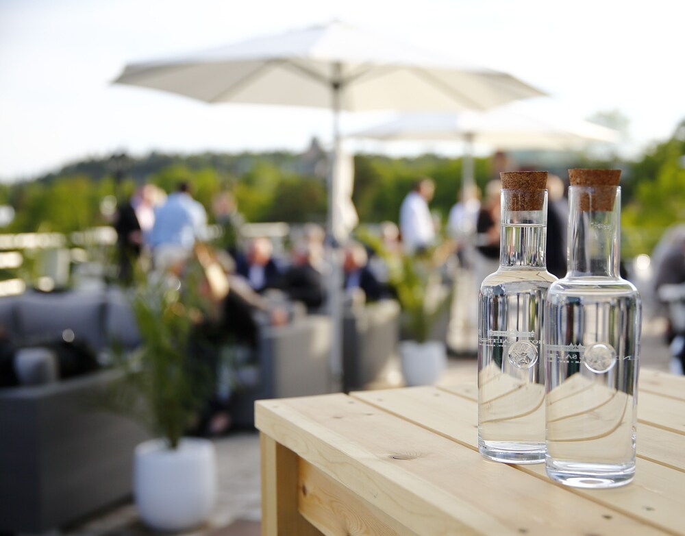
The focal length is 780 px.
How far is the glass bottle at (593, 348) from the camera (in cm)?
82.9
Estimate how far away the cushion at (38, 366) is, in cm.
303.7
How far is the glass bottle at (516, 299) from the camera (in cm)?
93.4
